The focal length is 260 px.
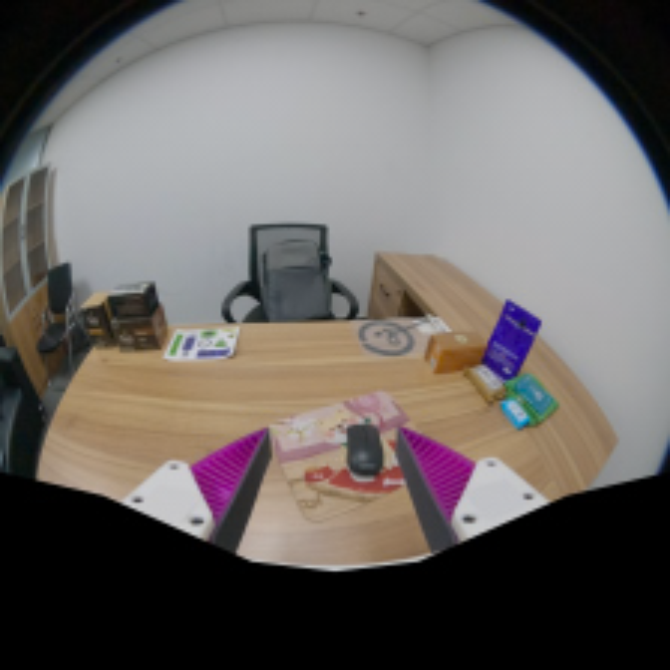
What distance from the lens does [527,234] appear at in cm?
86.8

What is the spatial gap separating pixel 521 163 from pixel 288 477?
4.748ft

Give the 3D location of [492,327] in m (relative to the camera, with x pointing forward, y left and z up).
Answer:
(0.844, -0.578, 0.023)

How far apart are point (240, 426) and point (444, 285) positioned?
104.5 centimetres

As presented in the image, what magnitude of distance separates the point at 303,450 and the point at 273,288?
3.047 feet

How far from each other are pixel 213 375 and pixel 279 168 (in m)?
1.42

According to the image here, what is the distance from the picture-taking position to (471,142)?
3.419ft

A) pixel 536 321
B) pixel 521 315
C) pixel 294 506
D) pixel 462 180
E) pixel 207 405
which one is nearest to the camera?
pixel 294 506

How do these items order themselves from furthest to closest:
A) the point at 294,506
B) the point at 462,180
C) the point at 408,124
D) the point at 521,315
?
1. the point at 408,124
2. the point at 462,180
3. the point at 521,315
4. the point at 294,506

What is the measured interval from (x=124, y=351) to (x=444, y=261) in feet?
5.41

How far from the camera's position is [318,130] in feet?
4.22

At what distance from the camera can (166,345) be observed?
0.60 metres

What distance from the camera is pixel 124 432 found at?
35.9 cm

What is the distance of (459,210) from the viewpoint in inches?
52.33

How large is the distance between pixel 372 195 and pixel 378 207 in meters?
0.10

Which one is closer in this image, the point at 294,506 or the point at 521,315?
the point at 294,506

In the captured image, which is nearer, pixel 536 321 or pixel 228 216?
pixel 536 321

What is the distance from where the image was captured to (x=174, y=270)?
1586 millimetres

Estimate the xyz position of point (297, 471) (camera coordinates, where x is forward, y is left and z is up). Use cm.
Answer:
(37.5, 6.1, -21.9)

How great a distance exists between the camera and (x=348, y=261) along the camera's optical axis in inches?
71.67

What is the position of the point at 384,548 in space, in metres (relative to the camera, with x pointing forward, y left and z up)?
(0.272, -0.070, -0.308)

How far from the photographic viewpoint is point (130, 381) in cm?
47.2
